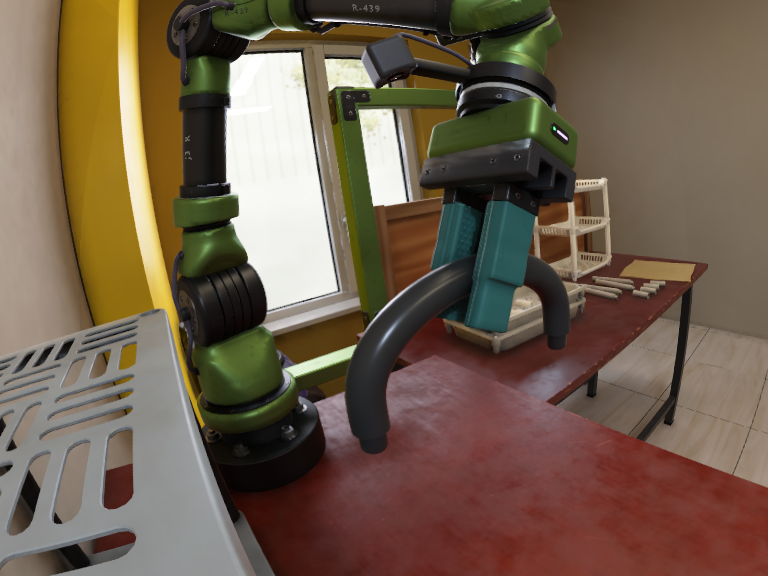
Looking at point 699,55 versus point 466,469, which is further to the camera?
point 699,55

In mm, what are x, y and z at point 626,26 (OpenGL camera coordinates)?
(1667, 1798, -1872)

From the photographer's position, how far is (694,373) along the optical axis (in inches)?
61.87

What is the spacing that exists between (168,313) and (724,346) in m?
2.830

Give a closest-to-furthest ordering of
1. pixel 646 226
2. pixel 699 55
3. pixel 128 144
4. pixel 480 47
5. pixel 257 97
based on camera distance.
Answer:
pixel 480 47
pixel 128 144
pixel 699 55
pixel 646 226
pixel 257 97

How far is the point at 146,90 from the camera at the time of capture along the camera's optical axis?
4.465 feet

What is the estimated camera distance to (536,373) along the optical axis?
26.55 inches

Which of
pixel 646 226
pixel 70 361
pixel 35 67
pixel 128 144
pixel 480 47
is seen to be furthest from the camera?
pixel 646 226

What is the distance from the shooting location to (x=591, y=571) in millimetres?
229

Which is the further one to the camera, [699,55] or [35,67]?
[699,55]

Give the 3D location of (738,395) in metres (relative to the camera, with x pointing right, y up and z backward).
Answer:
(1.718, -0.521, -1.272)

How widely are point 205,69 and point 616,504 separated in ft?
1.949

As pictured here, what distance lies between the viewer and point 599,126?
2366mm

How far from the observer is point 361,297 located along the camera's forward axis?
1.853 feet

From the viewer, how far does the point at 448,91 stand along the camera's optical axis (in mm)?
564

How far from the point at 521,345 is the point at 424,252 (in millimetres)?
454

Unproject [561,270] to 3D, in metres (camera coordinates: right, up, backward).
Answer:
(0.598, 0.059, -1.215)

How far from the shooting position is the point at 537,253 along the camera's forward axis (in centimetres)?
129.5

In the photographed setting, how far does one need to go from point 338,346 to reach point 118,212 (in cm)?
150.3

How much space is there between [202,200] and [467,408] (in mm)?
431

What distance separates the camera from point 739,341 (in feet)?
5.571

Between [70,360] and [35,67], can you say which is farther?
[35,67]

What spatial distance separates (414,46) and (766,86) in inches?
86.30
